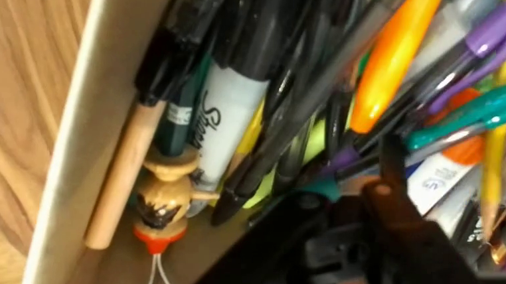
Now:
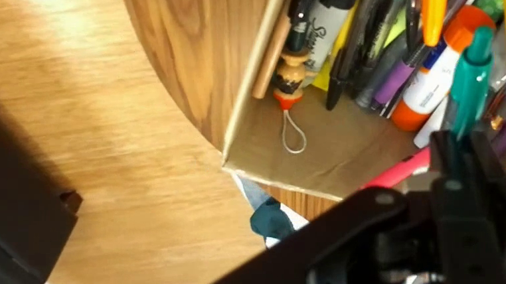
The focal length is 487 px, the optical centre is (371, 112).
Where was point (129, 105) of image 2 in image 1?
hidden
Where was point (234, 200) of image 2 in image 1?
out of view
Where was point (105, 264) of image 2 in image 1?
out of view
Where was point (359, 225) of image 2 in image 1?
on the gripper
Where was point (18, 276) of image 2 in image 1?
out of view
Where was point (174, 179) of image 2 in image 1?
out of view
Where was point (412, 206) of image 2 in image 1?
on the gripper
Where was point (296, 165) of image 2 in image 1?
out of view
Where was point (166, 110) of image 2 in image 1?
hidden
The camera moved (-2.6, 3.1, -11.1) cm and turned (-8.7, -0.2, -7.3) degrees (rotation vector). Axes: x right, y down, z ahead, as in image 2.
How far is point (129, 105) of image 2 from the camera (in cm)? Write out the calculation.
Match in image 1: hidden, so can't triangulate
Depth by eye ≈ 157.5 cm
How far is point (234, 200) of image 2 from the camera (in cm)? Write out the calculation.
Match in image 1: out of view, so can't triangulate
Depth by eye ≈ 190.7 cm
